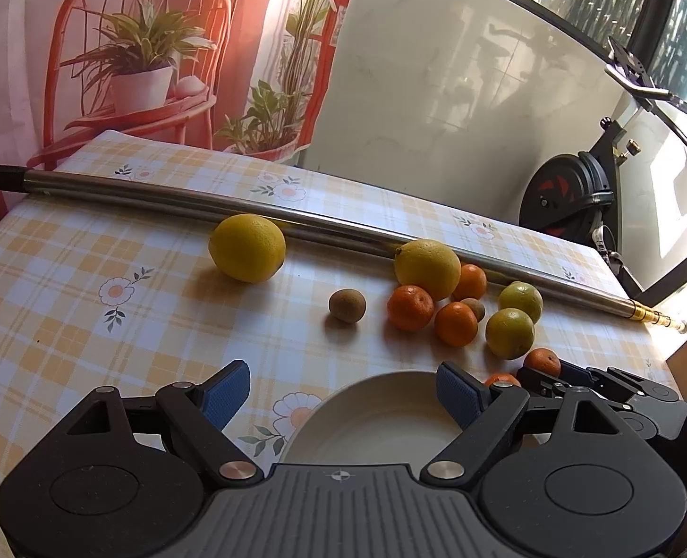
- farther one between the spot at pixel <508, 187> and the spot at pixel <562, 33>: the spot at pixel <508, 187>
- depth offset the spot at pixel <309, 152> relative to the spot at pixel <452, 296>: 103.1 cm
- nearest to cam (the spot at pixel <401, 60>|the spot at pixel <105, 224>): the spot at pixel <105, 224>
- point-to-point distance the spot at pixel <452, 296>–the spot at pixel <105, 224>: 35.1 cm
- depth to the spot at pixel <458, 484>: 5.5 cm
